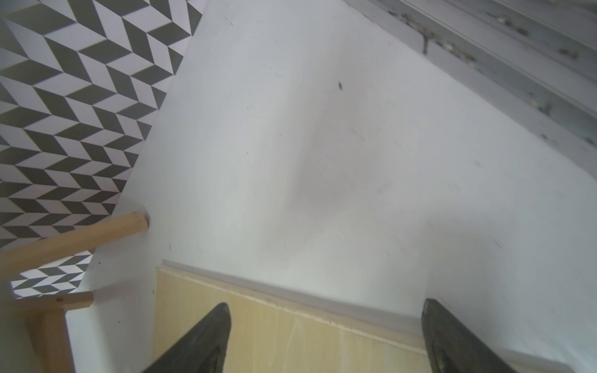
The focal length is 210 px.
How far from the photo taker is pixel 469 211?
9.8cm

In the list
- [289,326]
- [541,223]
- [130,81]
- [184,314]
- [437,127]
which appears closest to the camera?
[541,223]

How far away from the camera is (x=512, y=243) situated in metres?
0.090

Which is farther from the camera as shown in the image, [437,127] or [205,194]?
[205,194]

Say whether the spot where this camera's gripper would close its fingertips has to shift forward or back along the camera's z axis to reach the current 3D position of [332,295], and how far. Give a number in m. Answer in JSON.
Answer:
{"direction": "forward", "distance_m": 0.033}

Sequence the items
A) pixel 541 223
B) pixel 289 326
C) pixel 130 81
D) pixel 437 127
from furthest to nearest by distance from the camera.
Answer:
pixel 130 81 → pixel 289 326 → pixel 437 127 → pixel 541 223

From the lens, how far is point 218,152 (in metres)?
0.198

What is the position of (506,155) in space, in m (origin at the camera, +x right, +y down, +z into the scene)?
(0.089, -0.015, 0.093)

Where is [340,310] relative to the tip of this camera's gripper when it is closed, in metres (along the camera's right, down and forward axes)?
(0.019, 0.016, 0.030)

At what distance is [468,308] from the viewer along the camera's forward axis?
0.313ft

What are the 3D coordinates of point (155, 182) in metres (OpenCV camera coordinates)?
(-0.199, -0.012, 0.271)

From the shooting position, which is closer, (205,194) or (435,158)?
(435,158)

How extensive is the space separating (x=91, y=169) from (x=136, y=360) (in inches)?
9.31

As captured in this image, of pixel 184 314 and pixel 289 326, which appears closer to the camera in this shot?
pixel 289 326

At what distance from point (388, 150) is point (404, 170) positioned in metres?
0.014

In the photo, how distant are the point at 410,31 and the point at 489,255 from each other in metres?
0.117

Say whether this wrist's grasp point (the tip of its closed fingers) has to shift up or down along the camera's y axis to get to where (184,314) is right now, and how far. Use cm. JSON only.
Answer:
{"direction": "down", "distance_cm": 5.7}

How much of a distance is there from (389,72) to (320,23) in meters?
0.069

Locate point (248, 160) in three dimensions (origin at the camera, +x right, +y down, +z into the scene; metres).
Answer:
(-0.049, -0.025, 0.175)

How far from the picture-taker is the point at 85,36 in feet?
0.696

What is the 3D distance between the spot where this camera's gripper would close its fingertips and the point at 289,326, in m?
0.053

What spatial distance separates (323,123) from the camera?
14.1 cm

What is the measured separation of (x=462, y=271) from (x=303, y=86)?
0.463 feet

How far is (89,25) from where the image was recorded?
0.682 ft

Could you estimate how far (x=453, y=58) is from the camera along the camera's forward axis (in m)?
0.107

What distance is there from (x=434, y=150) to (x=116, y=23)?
319mm

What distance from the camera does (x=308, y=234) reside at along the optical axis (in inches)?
5.50
